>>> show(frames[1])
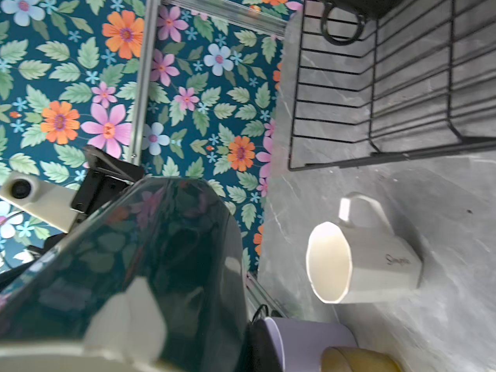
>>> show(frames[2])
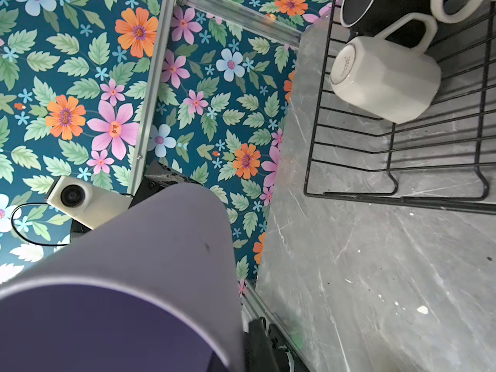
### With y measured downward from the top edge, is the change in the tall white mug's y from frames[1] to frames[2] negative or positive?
negative

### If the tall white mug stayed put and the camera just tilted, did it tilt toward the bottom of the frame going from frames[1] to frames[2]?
yes

